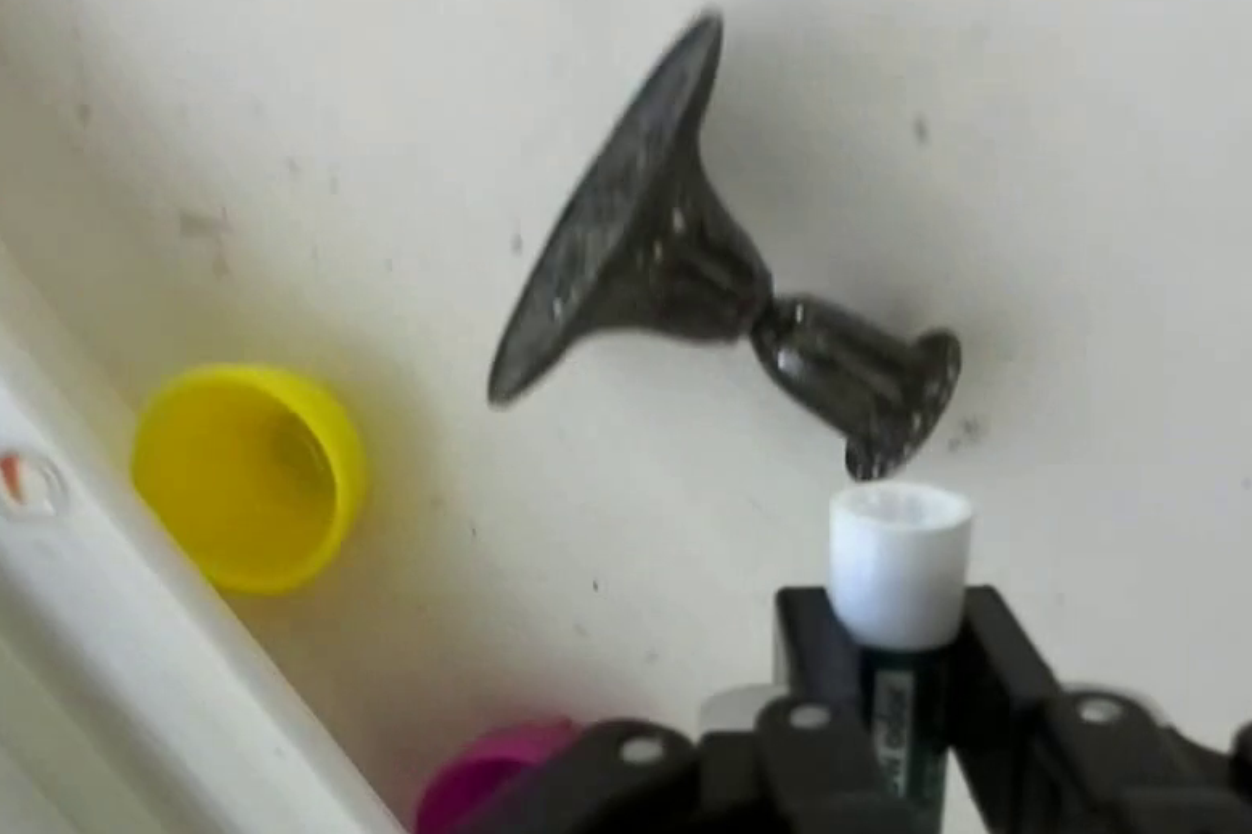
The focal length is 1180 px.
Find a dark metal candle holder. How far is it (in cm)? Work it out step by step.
Pixel: (650, 264)
Edges: (574, 193), (951, 391)
Size in the image = sqrt((951 - 574)^2 + (391 - 193)^2) = 426 px
Actual size ≈ 9.8 cm
Distance = focal length * actual size / size in the image = 1180 * 9.8 / 426 = 27.1 cm
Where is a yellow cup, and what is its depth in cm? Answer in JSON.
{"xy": [249, 465], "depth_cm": 32.9}
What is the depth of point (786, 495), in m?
0.317
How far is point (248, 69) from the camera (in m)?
0.306
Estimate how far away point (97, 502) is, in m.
0.272
